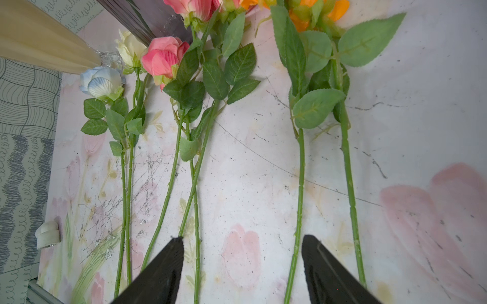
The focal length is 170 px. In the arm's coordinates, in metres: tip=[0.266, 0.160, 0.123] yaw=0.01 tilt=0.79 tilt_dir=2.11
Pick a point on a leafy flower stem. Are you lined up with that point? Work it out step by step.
Leafy flower stem: at (215, 101)
Spot straight below the gripper: (286, 215)
Offset right in the image ≈ -0.090 m
Offset up in the image ≈ 0.138 m
Image right, in the arm's axes = (cos(yaw), sin(yaw)) = (cos(0.01), sin(0.01)) = (1.000, 0.010)
Image up, in the arm's axes = (-sin(yaw), cos(yaw)) = (-0.010, 1.000)
Move = offset right × image right + offset up × image up = -0.090 × (1.000, 0.010) + 0.138 × (-0.010, 1.000) = (-0.091, 0.137) m
New position = tip + move = (0.266, 0.160) + (-0.091, 0.137) = (0.175, 0.297) m
Distance to move = √((-0.091)² + 0.137²) = 0.164 m
Lined up (within 0.02 m)? 0.164 ≥ 0.02, so no
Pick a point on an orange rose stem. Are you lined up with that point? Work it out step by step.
Orange rose stem: at (300, 131)
Spot straight below the gripper: (286, 215)
Offset right in the image ≈ 0.023 m
Offset up in the image ≈ 0.083 m
Image right, in the arm's axes = (cos(yaw), sin(yaw)) = (cos(0.01), sin(0.01)) = (1.000, 0.010)
Image up, in the arm's axes = (-sin(yaw), cos(yaw)) = (-0.010, 1.000)
Move = offset right × image right + offset up × image up = 0.023 × (1.000, 0.010) + 0.083 × (-0.010, 1.000) = (0.022, 0.083) m
New position = tip + move = (0.266, 0.160) + (0.022, 0.083) = (0.288, 0.243) m
Distance to move = √(0.022² + 0.083²) = 0.086 m
Lined up (within 0.02 m)? 0.086 ≥ 0.02, so no
